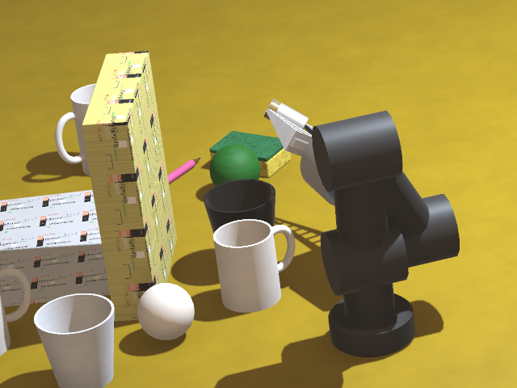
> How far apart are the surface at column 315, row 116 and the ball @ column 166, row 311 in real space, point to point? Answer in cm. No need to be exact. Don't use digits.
sixty-three centimetres
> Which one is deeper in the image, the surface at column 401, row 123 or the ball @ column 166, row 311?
the surface at column 401, row 123
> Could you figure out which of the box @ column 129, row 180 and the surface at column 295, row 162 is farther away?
the surface at column 295, row 162
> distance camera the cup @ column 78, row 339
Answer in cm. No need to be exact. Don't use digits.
two hundred fifty-one centimetres
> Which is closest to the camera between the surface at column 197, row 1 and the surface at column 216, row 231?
the surface at column 216, row 231
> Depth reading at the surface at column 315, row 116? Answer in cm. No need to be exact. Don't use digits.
three hundred fourteen centimetres
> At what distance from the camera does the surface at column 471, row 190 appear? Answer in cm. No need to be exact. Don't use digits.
two hundred eighty-nine centimetres
